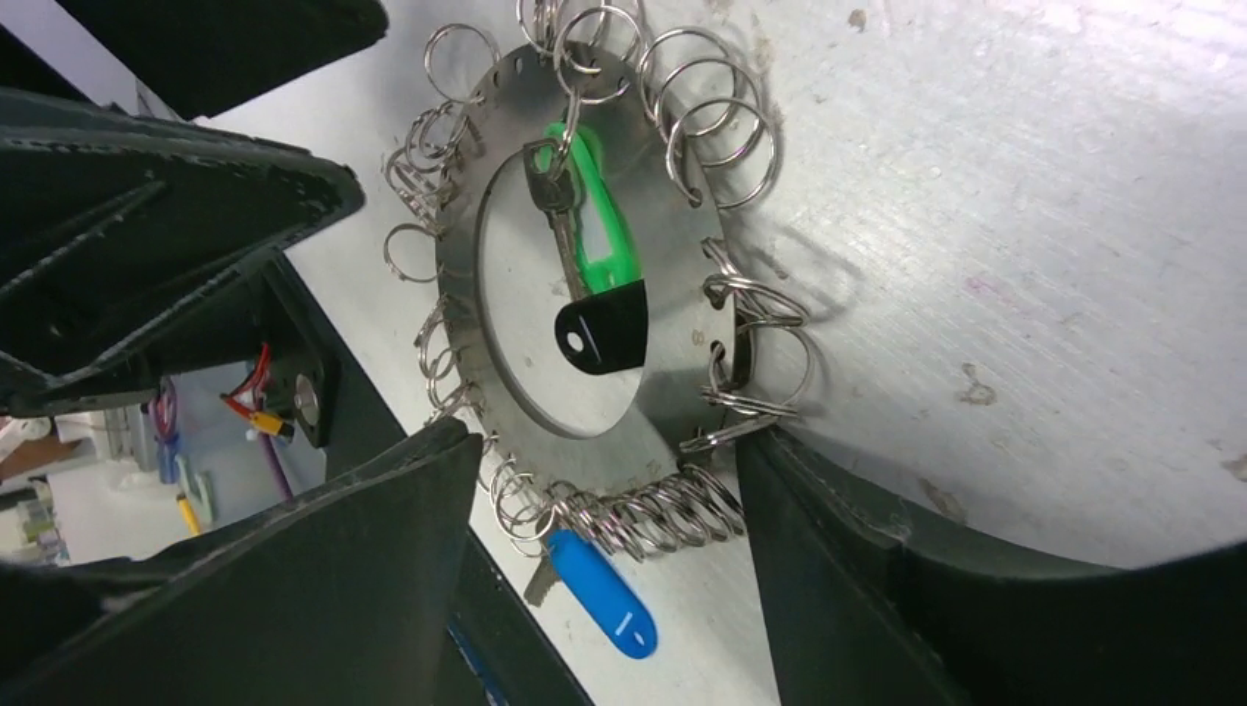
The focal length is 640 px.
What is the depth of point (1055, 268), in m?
0.102
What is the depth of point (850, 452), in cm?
13.6
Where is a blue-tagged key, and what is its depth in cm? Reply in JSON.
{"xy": [590, 577], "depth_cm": 20.7}
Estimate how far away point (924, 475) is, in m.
0.125
